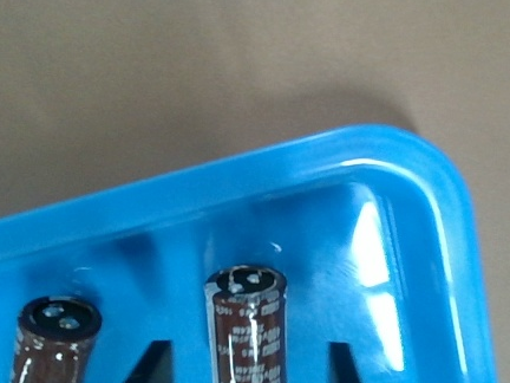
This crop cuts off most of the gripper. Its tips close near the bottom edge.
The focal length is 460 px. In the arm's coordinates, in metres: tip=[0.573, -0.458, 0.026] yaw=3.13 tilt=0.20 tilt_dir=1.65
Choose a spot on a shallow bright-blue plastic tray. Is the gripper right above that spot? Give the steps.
Shallow bright-blue plastic tray: pixel (451, 274)
Where the gripper would land: (248, 381)
Error right in the picture ~ 0.069 m
Error up in the picture ~ 0.041 m
Picture right, in the arm's axes = (cos(yaw), sin(yaw)) = (cos(3.13), sin(3.13)) = (-1.000, 0.012)
Picture up, in the arm's axes = (-sin(yaw), cos(yaw)) = (-0.012, -1.000)
Move = error right * picture right + error up * picture up = 0.069 * (-1.000, 0.012) + 0.041 * (-0.012, -1.000) = (-0.069, -0.040) m
Goal = tip + move = (0.573, -0.458) + (-0.069, -0.040) = (0.504, -0.498) m
Distance to move = sqrt((-0.069)**2 + (-0.040)**2) = 0.080 m
Lined up (within 0.02 m)? 0.080 >= 0.02, so no
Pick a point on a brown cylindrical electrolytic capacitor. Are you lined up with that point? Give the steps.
Brown cylindrical electrolytic capacitor: pixel (247, 333)
Where the gripper would land: (248, 381)
Error right in the picture ~ 0.000 m
Error up in the picture ~ 0.020 m
Picture right, in the arm's axes = (cos(yaw), sin(yaw)) = (cos(3.13), sin(3.13)) = (-1.000, 0.012)
Picture up, in the arm's axes = (-sin(yaw), cos(yaw)) = (-0.012, -1.000)
Move = error right * picture right + error up * picture up = 0.000 * (-1.000, 0.012) + 0.020 * (-0.012, -1.000) = (0.000, -0.020) m
Goal = tip + move = (0.573, -0.458) + (0.000, -0.020) = (0.573, -0.478) m
Distance to move = sqrt(0.000**2 + (-0.020)**2) = 0.02000 m
Lined up (within 0.02 m)? 0.02000 >= 0.02, so no
